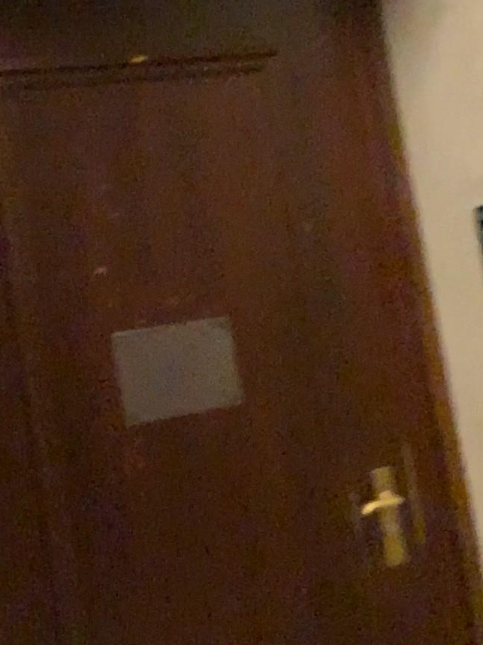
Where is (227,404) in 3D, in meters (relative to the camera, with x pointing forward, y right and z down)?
(2.95, -0.03, 0.20)

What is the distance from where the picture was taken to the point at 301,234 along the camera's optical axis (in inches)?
120

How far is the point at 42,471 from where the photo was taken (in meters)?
2.75

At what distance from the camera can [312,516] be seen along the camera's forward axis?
119 inches

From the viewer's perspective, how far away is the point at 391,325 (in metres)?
3.18

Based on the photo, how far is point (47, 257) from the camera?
110 inches

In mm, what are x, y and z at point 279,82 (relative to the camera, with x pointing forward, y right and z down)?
(3064, 96, -611)

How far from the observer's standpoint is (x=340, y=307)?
310 cm

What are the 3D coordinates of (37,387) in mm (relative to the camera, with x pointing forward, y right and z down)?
(2755, -467, 147)

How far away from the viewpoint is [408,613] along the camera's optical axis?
3.15 metres

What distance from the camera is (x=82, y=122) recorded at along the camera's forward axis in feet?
9.30

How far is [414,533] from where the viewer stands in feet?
10.4
